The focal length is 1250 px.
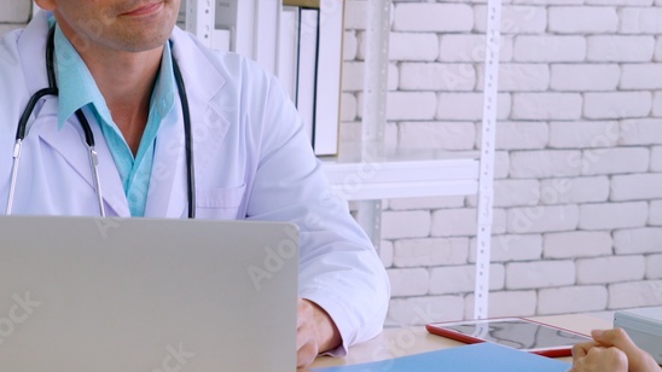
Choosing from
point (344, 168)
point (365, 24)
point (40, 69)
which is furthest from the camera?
point (365, 24)

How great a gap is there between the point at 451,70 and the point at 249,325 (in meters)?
2.30

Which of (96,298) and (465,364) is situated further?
(465,364)

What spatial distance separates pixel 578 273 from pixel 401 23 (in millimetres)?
985

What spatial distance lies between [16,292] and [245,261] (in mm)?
230

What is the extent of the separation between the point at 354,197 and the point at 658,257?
149cm

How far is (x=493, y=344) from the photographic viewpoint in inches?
65.6

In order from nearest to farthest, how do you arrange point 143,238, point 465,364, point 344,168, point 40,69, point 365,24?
1. point 143,238
2. point 465,364
3. point 40,69
4. point 344,168
5. point 365,24

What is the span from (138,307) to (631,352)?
564 millimetres

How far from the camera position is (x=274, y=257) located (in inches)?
49.3

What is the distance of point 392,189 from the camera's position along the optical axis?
284cm

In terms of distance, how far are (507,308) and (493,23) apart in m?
1.12

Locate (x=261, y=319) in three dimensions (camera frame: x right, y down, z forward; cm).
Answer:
(-7, 13, 128)

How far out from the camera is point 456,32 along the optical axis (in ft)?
11.4

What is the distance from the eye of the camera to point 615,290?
3.86 m

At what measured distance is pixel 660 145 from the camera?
384 cm

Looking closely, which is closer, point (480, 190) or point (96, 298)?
point (96, 298)

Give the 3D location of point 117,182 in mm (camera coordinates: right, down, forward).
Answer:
(-320, -5, 1919)

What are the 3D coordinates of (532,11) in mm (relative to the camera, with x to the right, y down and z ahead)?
(581, -505, 3582)

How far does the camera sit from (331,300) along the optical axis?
1.66 m

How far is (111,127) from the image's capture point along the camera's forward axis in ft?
6.32

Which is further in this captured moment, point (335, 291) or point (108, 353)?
point (335, 291)

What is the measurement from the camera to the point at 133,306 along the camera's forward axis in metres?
1.27
